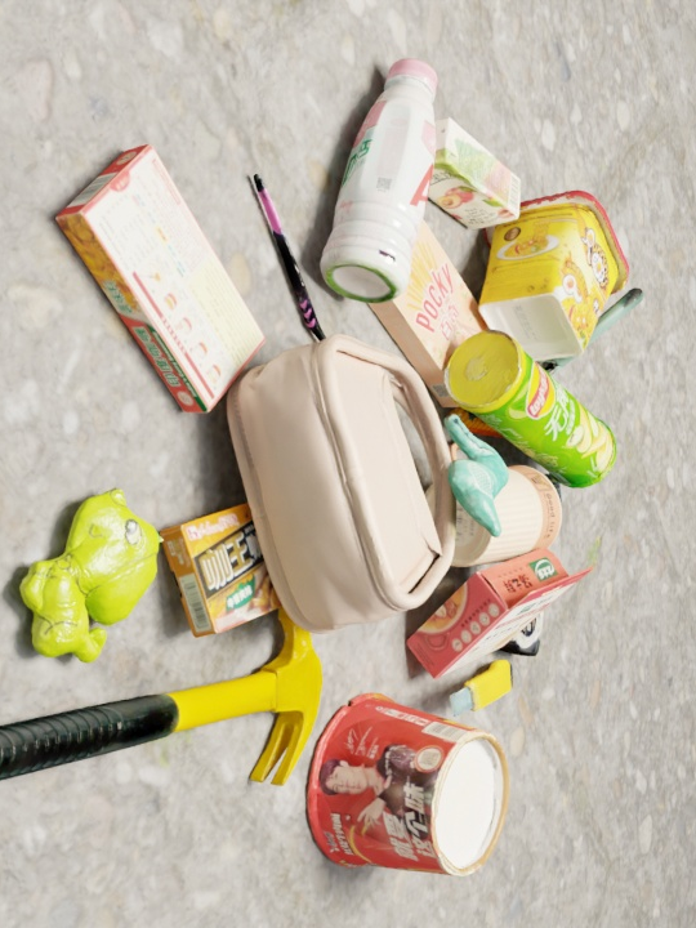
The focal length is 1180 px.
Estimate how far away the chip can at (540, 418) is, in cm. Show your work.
Edge pixels: (457, 346), (602, 479)
Physical size across the view ≈ 17.4 cm
Size in the image = √((602 − 457)² + (479 − 346)²) = 197 px
Depth = focal length × physical size / size in the image = 1180 × 17.4 / 197 = 104.2 cm
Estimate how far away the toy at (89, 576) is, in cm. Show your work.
Edge pixels: (137, 515), (35, 651)
Physical size across the view ≈ 10.2 cm
Size in the image = √((137 − 35)² + (651 − 515)²) = 170 px
Depth = focal length × physical size / size in the image = 1180 × 10.2 / 170 = 70.8 cm
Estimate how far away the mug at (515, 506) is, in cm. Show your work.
Edge pixels: (455, 516), (562, 516)
Physical size across the view ≈ 9.2 cm
Size in the image = 562 − 455 = 107 px
Depth = focal length × physical size / size in the image = 1180 × 9.2 / 107 = 101.5 cm
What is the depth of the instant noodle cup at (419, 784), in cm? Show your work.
Edge pixels: (306, 784), (508, 784)
Physical size across the view ≈ 15.6 cm
Size in the image = 508 − 306 = 202 px
Depth = focal length × physical size / size in the image = 1180 × 15.6 / 202 = 91.1 cm
